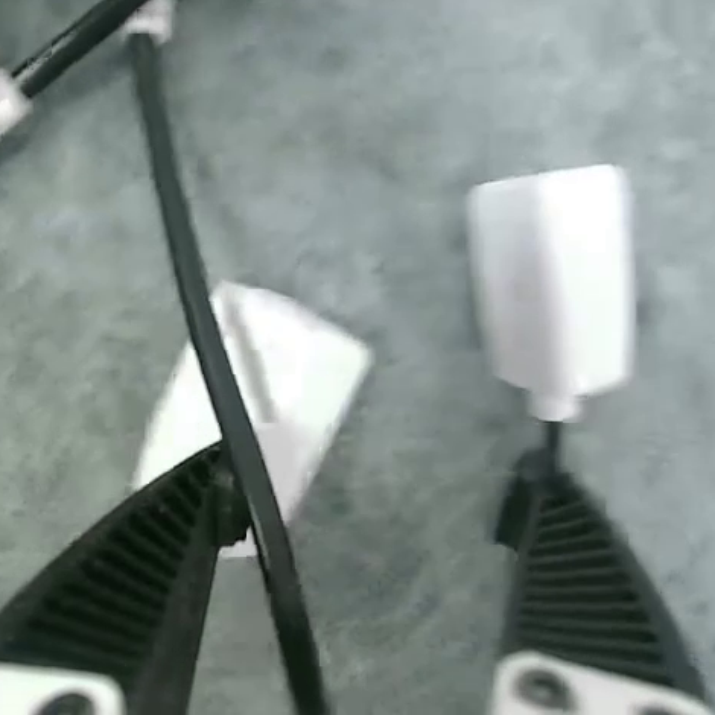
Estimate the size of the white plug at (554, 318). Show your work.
Physical size ≈ 5.6 cm
Edges: (546, 172), (560, 421)
Size in pixels = sqrt((560 - 546)^2 + (421 - 172)^2) = 249 px
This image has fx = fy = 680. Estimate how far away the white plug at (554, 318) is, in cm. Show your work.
Depth = focal length * physical size / size in pixels = 680 * 5.6 / 249 = 15.3 cm
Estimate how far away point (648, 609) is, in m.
0.088
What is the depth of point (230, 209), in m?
0.151
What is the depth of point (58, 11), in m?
0.139
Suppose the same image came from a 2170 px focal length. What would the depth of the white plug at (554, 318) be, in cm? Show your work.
Depth = focal length * physical size / size in pixels = 2170 * 5.6 / 249 = 48.8 cm
